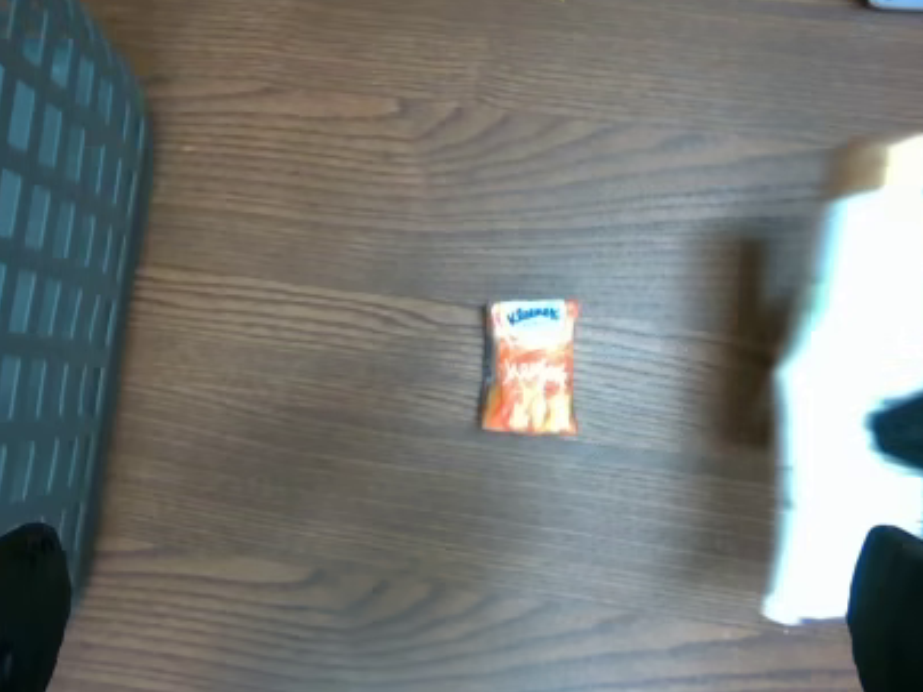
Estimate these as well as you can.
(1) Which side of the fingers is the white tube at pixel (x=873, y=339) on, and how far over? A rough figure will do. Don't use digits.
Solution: Right by eighteen centimetres
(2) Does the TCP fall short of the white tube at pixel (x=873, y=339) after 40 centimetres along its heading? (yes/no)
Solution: No
